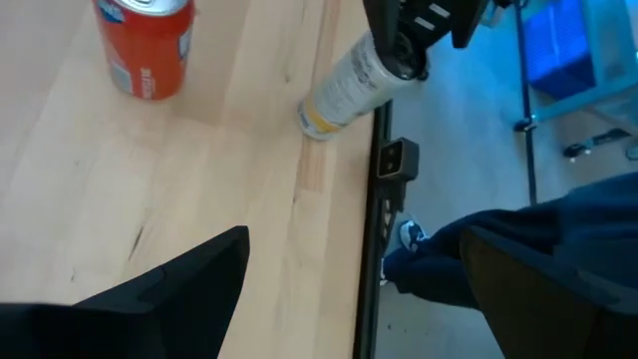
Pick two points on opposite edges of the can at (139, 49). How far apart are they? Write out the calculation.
True size ≈ 6.1 cm
Edge pixels: (105, 49), (188, 49)
Apparent size = 188 − 105 = 83 px
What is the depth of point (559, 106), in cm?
185.3
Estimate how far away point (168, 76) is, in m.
0.279
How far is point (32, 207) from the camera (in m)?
0.257
